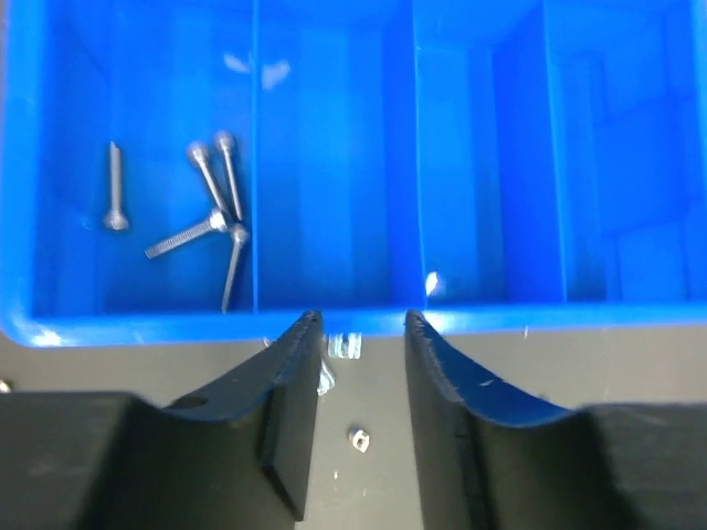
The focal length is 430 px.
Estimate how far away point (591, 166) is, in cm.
31.0
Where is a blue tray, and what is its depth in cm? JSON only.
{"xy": [482, 165], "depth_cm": 29.2}
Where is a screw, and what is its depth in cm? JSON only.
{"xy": [217, 223], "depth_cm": 23.8}
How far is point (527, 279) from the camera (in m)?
0.265
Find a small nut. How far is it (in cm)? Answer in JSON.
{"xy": [359, 438], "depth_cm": 26.2}
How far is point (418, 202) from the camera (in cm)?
22.3
